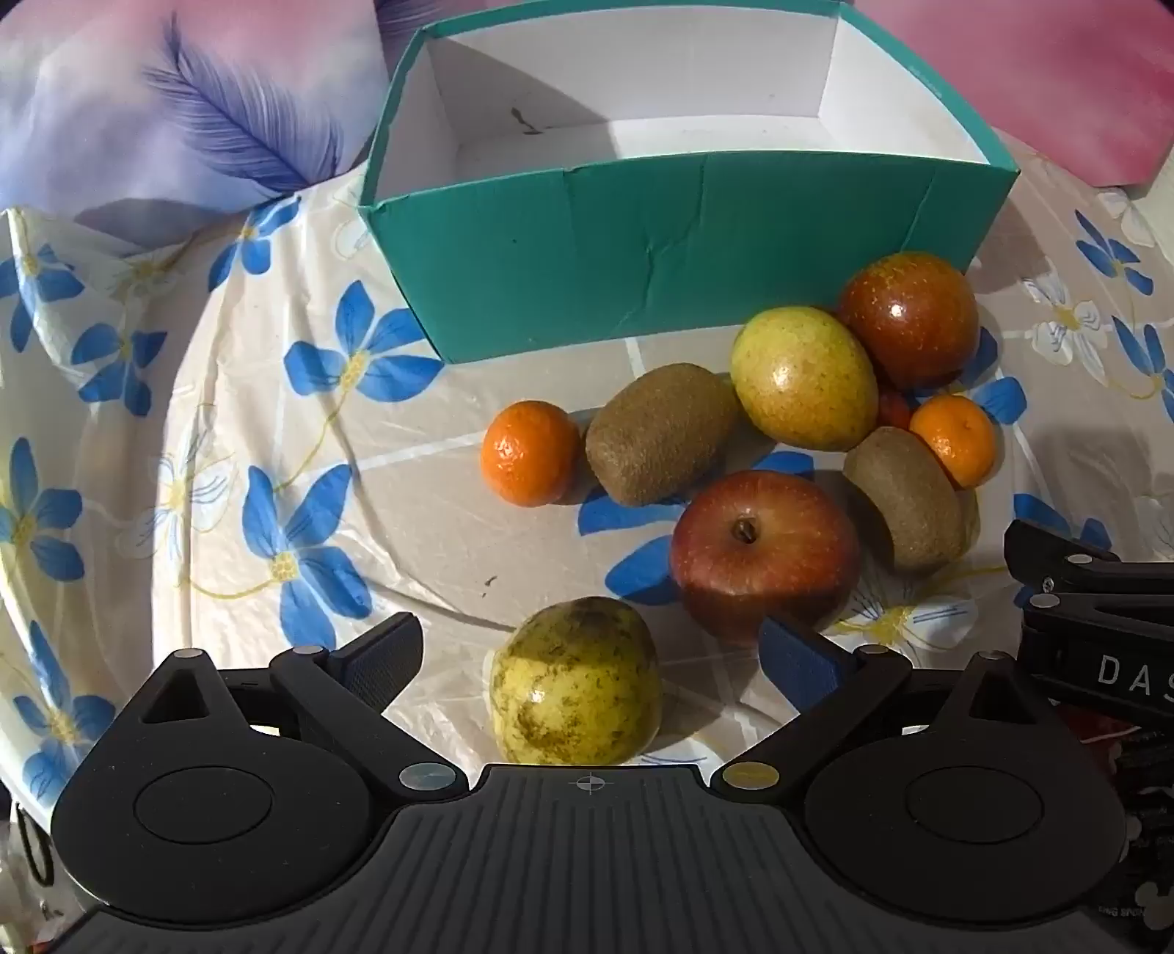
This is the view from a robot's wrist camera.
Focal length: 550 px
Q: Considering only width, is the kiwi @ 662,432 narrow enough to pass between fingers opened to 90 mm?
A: Yes.
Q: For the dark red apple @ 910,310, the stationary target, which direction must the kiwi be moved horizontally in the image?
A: right
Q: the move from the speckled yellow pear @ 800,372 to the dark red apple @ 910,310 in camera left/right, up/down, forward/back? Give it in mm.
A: 52 right / 29 up / 6 back
